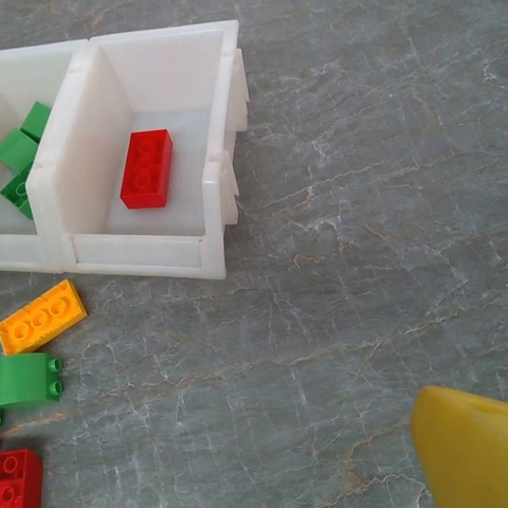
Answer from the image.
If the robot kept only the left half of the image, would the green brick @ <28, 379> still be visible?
yes

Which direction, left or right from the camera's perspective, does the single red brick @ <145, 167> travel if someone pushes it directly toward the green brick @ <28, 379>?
left

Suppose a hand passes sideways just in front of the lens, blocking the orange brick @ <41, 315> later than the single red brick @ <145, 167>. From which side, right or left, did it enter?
right

